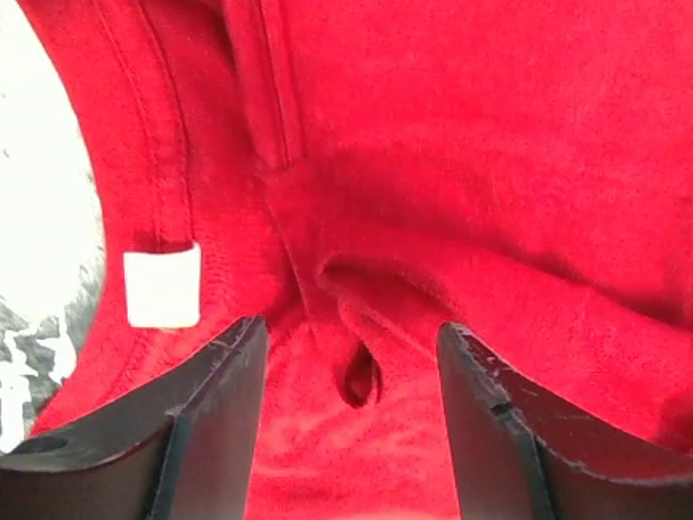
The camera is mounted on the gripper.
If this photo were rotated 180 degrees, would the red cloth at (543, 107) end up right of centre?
No.
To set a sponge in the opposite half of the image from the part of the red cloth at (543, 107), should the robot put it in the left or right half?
Left.
